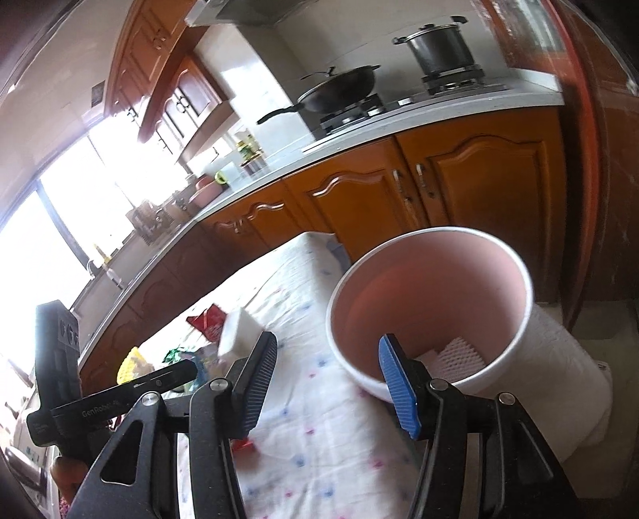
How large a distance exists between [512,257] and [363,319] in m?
0.188

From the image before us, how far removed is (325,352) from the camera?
0.834 ft

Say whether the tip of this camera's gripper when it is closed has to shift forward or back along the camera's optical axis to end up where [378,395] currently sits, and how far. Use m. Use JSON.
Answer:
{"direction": "forward", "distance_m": 0.051}

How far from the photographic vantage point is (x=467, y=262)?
0.263m

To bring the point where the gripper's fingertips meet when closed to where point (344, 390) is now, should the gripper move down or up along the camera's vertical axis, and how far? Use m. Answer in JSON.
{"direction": "down", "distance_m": 0.070}

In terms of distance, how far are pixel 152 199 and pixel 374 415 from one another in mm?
2144

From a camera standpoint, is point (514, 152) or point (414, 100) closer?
point (514, 152)

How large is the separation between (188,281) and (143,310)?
359 millimetres

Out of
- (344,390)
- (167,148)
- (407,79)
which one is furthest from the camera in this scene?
(167,148)

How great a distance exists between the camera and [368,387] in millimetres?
180

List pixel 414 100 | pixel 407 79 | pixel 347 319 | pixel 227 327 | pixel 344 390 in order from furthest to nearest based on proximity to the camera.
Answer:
pixel 407 79
pixel 414 100
pixel 227 327
pixel 347 319
pixel 344 390

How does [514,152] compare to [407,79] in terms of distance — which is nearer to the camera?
[514,152]

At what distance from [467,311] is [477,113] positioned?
45.5 cm

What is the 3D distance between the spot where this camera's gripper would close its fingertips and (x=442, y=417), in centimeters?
7.7

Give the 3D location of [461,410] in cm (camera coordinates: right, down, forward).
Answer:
(4.5, 4.5, 6.3)

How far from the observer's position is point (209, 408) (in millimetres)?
66

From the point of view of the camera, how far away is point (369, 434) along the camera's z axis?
0.539 ft

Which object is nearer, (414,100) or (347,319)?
(347,319)

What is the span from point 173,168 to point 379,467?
2.394m

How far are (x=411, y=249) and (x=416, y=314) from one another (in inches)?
4.27

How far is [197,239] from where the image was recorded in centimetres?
145.7

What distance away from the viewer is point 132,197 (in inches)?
62.66

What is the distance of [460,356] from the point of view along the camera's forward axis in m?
0.311

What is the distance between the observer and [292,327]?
0.313 metres

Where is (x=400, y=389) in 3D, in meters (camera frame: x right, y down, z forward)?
(0.030, 0.046, 0.086)

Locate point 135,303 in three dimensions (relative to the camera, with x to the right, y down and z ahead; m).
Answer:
(-1.128, 0.177, 1.154)

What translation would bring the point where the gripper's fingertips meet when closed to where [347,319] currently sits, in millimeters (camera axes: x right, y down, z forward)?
(26, 15, 143)
